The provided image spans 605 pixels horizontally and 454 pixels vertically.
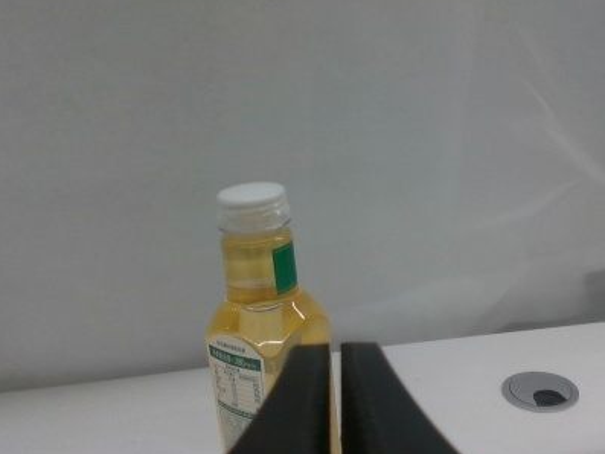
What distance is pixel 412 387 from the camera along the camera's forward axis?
54.5cm

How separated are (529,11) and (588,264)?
0.245m

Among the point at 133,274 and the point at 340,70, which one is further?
the point at 133,274

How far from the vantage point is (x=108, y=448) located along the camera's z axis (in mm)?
507

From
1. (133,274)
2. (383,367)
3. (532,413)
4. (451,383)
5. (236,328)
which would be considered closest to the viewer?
(383,367)

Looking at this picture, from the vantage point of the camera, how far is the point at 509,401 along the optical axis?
51.4 cm

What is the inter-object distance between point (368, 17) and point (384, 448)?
0.505m

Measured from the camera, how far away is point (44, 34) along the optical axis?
523 mm

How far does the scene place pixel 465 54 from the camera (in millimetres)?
568

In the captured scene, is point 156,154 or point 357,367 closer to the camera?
point 357,367

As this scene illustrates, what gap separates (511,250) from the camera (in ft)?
2.086

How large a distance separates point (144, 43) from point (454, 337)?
384 millimetres

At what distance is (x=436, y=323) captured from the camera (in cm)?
65.0

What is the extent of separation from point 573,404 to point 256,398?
261 mm

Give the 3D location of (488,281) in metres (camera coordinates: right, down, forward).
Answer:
(0.173, 0.050, 0.643)

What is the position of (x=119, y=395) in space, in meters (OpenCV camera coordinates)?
(-0.151, 0.139, 0.579)

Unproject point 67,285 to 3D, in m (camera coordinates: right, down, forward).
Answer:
(-0.199, 0.050, 0.591)

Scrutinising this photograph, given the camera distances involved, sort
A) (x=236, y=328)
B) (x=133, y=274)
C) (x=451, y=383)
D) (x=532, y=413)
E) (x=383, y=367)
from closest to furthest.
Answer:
(x=383, y=367) → (x=236, y=328) → (x=532, y=413) → (x=451, y=383) → (x=133, y=274)

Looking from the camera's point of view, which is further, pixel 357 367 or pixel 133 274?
pixel 133 274

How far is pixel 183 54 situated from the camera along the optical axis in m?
0.539

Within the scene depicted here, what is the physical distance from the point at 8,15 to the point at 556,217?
1.606 feet

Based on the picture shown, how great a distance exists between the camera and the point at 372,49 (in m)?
0.556

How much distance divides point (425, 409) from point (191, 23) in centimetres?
34.3
